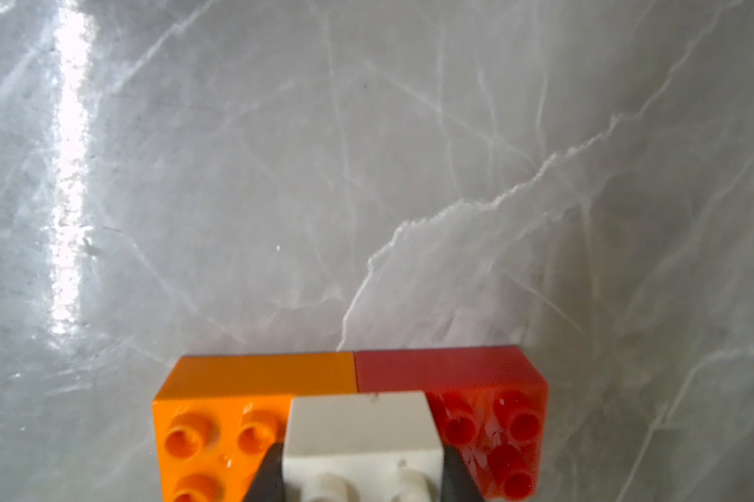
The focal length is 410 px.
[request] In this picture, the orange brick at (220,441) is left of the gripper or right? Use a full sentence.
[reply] The orange brick at (220,441) is positioned to the gripper's left.
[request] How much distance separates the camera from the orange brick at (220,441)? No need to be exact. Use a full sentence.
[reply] The distance between the lens and the orange brick at (220,441) is 4in.
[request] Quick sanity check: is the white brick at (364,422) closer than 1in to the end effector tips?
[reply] yes
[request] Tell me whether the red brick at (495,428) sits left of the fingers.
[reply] no
